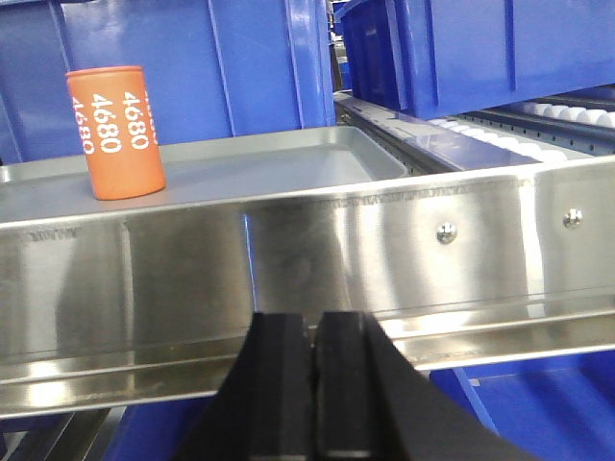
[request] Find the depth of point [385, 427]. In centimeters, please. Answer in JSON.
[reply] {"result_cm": 7.2}
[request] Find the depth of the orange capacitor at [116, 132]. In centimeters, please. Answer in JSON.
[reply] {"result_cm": 29.7}
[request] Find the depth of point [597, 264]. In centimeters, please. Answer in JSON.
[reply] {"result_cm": 21.8}
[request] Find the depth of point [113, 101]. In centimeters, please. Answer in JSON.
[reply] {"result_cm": 29.2}
